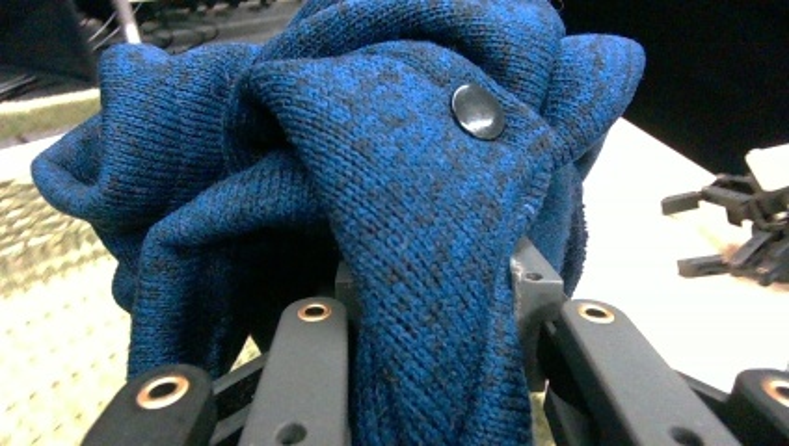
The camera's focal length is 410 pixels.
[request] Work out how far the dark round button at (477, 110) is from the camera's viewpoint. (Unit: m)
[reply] 0.072 m.
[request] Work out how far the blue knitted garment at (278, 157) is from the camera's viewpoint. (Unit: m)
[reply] 0.080 m.
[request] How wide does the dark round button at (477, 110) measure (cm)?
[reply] 1.1 cm.
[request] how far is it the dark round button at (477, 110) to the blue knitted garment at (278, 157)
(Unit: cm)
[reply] 3.9 cm.
